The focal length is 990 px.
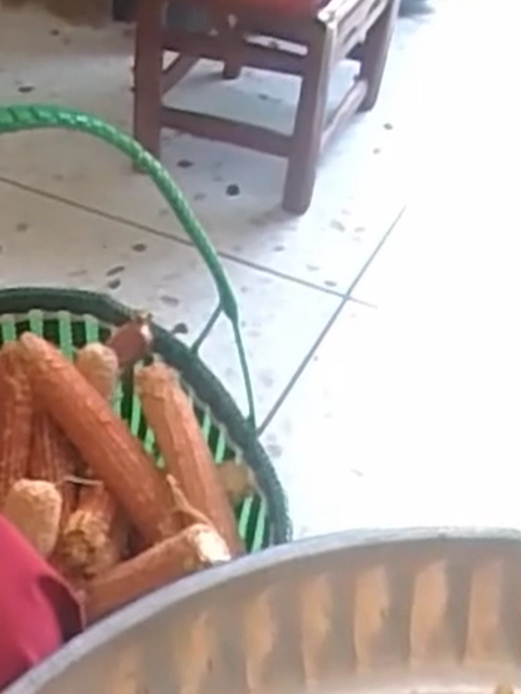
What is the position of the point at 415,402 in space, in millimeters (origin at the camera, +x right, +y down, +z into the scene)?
(185, 65, 1221)

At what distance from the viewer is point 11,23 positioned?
69.85 inches

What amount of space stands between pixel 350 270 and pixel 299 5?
1.266ft

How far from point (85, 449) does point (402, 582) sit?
399mm

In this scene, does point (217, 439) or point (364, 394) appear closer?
point (217, 439)

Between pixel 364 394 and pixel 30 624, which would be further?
pixel 364 394

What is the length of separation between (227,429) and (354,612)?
38.3cm

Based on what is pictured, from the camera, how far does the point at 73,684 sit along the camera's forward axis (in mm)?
360

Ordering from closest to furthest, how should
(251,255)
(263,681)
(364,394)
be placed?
(263,681) → (364,394) → (251,255)

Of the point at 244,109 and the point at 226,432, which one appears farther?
the point at 244,109

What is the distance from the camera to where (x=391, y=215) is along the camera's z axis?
142.2cm

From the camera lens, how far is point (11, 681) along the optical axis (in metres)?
0.35

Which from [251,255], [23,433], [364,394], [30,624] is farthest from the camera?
[251,255]

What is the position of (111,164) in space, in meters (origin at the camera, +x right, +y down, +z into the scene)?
(-0.221, -0.270, 1.438)

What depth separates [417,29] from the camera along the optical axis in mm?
1985

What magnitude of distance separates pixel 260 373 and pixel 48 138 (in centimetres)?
59.1

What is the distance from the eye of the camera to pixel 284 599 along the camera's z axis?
402mm

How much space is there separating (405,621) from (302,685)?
50 millimetres

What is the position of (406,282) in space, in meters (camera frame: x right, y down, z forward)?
(0.195, -0.088, 1.349)

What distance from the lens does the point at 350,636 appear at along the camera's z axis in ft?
1.38

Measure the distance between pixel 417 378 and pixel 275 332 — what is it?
0.19 m

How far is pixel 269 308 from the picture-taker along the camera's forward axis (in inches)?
48.44

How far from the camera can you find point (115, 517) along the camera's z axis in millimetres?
763
